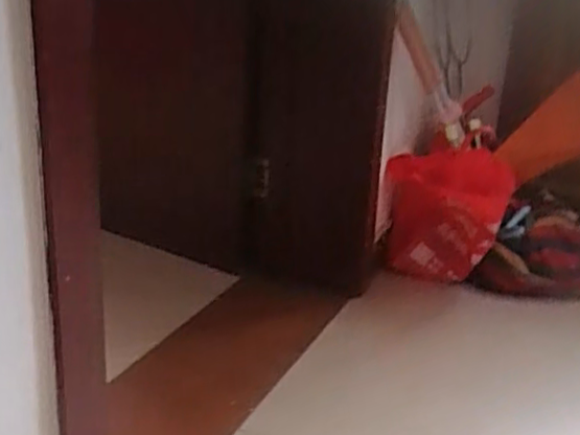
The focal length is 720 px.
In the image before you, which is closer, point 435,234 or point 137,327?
point 137,327

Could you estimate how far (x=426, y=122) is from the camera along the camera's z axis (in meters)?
2.02

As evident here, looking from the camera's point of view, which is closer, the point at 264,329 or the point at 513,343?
the point at 264,329

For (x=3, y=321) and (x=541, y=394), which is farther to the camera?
(x=541, y=394)

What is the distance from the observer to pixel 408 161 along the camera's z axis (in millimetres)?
1820

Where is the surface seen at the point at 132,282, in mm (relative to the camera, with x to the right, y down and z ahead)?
(-348, 144, 1585)

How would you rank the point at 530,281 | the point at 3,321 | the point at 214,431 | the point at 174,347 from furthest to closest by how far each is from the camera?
the point at 530,281, the point at 174,347, the point at 214,431, the point at 3,321

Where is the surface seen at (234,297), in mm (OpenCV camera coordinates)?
(-123, 177, 1600)

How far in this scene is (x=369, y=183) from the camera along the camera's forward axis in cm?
181.1

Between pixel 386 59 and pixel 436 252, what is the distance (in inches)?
23.24

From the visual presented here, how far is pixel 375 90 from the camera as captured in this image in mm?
1563

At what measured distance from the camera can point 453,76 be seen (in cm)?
195.6

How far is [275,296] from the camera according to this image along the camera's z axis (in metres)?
1.59

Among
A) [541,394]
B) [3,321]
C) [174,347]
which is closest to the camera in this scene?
[3,321]

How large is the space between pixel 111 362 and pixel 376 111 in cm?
77.6

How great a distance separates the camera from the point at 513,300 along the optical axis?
5.905 ft

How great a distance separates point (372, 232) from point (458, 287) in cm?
25.9

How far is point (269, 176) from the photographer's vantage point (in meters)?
1.73

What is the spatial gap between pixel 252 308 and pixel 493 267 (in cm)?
65.7

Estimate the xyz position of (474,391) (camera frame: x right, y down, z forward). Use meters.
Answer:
(0.401, 0.377, 1.578)

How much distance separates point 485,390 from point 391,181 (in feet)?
1.78

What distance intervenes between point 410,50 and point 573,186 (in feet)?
1.93

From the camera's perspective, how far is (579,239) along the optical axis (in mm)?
1908
